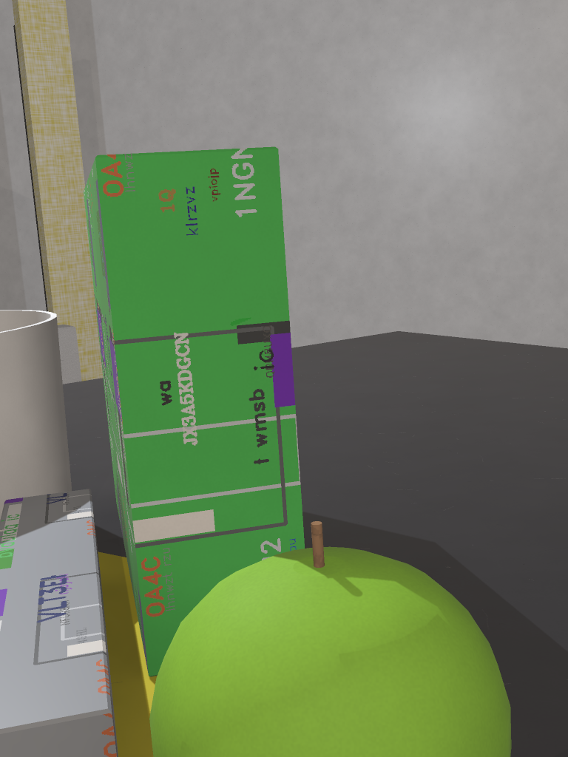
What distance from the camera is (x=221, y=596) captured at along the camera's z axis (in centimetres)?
19.6

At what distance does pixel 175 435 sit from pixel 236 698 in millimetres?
132

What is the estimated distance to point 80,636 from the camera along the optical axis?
0.797ft

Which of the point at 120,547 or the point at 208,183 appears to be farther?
the point at 120,547

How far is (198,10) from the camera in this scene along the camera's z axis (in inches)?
112.92

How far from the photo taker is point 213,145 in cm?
294.0

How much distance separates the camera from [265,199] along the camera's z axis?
0.944 ft

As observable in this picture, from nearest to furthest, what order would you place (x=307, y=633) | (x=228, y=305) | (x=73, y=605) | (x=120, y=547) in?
(x=307, y=633), (x=73, y=605), (x=228, y=305), (x=120, y=547)

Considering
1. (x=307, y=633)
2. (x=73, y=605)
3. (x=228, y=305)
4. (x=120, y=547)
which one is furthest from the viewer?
(x=120, y=547)

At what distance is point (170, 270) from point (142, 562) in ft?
0.329

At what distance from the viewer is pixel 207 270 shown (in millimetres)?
287

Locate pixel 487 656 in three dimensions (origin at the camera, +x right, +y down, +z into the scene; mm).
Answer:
(45, 61, 191)

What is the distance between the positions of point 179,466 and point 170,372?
1.29 inches

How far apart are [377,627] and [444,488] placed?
0.326 metres

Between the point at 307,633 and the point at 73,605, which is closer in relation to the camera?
the point at 307,633

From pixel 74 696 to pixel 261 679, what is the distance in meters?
0.064

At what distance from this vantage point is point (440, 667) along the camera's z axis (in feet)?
0.577

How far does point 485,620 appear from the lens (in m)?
0.332

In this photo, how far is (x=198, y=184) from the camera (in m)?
0.282

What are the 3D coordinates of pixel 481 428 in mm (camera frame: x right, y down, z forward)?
(143, 36, 625)

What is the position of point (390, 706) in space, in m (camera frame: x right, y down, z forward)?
(0.021, 0.063, 0.167)

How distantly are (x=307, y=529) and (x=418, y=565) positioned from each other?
0.242 feet

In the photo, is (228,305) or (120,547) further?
(120,547)
